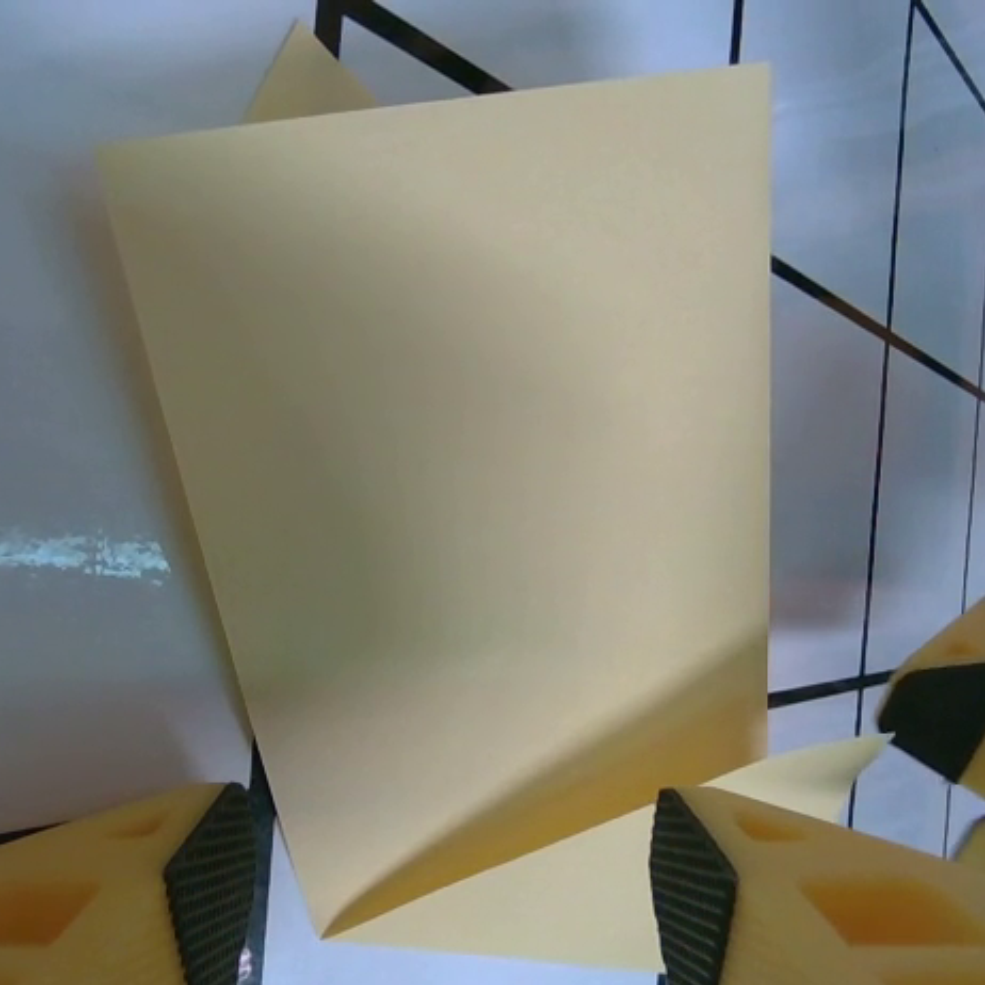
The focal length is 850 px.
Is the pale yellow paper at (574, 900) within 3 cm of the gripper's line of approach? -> no
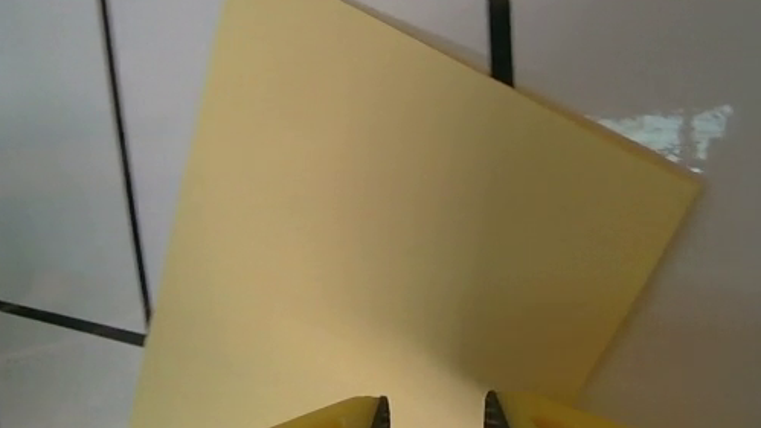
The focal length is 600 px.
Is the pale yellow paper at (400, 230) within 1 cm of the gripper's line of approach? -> no
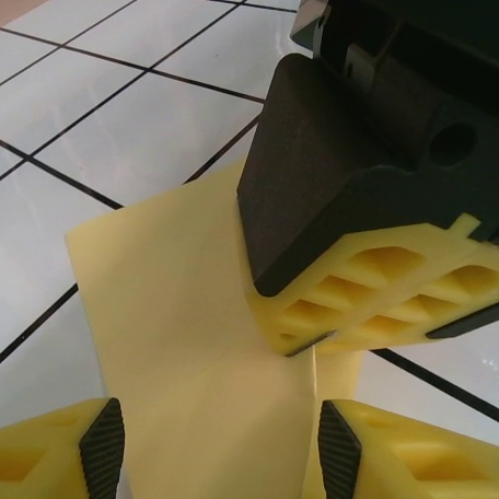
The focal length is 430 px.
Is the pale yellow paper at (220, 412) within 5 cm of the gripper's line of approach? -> yes
